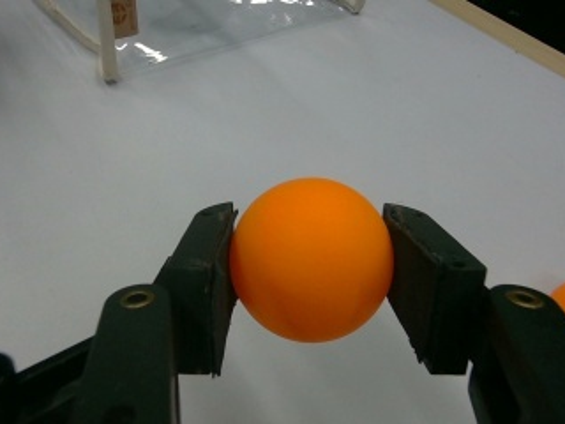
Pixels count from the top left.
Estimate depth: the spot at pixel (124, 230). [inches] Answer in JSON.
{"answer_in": 7.7}
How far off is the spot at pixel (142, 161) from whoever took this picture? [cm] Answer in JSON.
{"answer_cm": 22.4}
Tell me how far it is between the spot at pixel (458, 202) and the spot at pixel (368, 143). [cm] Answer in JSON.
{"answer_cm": 6.7}
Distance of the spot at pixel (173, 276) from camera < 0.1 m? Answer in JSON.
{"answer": true}
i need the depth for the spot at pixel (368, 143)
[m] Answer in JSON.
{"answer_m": 0.257}
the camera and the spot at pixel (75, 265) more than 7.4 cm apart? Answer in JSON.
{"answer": true}
